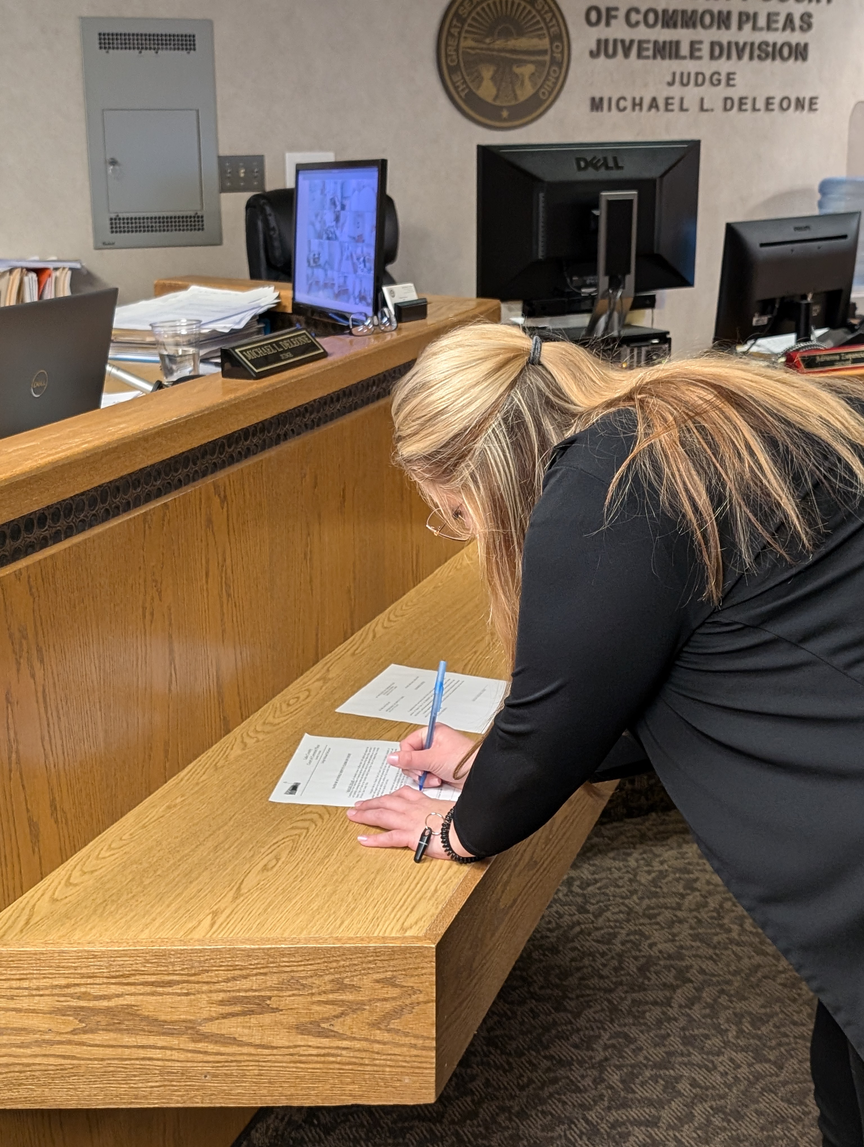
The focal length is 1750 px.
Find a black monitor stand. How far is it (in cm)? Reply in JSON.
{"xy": [613, 294], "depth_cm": 342.5}
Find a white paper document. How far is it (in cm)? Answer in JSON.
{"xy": [346, 772], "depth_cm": 203.2}
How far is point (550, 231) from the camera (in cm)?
332.0
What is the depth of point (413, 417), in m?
1.708
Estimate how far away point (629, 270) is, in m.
3.389
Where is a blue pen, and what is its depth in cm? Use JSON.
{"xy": [434, 712], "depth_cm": 197.8}
